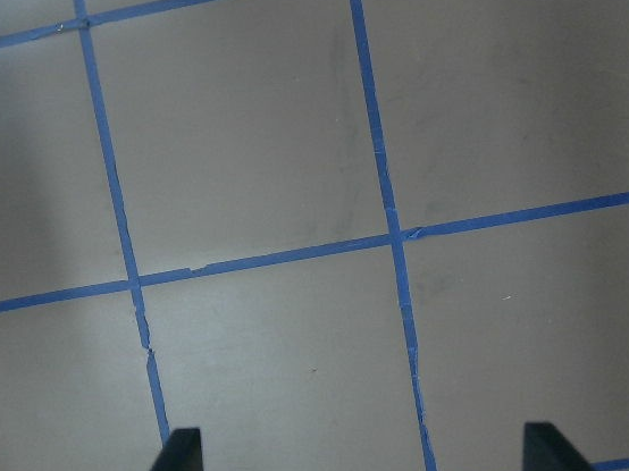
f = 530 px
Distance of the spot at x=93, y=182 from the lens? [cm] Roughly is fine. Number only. 49
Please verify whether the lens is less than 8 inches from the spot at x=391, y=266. Nope
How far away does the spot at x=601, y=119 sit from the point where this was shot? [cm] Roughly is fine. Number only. 45
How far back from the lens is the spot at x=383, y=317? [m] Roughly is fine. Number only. 0.47
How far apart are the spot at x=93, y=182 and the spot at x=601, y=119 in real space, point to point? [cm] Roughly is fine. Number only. 45
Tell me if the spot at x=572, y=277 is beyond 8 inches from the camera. Yep
